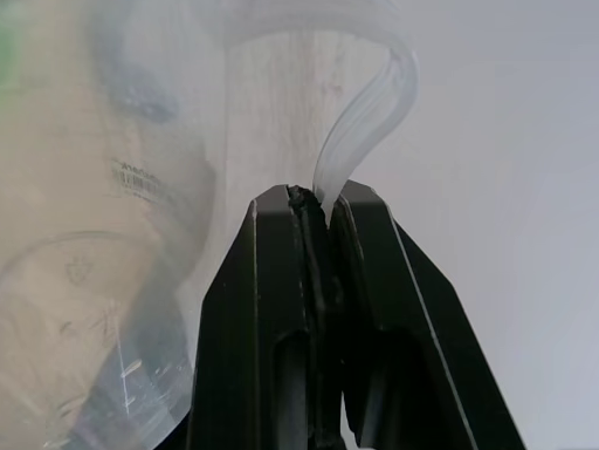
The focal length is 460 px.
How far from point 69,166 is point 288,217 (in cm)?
10.3

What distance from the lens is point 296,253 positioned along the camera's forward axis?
6.3cm

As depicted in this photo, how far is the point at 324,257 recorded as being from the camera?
0.065 metres

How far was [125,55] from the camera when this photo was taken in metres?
0.140

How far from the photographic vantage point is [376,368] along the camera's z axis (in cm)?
5.7

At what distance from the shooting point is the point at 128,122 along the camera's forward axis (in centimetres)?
14.4

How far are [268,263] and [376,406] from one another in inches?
0.90

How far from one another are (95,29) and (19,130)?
0.040 meters

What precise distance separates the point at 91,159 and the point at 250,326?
0.364 ft

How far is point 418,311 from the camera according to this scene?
0.189 ft

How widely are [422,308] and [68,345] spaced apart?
106 millimetres

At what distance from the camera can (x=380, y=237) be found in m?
0.065

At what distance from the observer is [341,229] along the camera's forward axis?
68 millimetres

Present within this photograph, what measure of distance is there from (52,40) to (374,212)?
0.405ft

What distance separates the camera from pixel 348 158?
0.077 m

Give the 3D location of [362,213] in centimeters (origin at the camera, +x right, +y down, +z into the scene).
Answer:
(0.9, -0.2, 6.9)

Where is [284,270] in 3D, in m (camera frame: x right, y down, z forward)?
(-0.002, 0.006, 0.061)

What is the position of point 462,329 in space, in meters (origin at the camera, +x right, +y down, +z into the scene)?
(0.020, 0.013, 0.057)
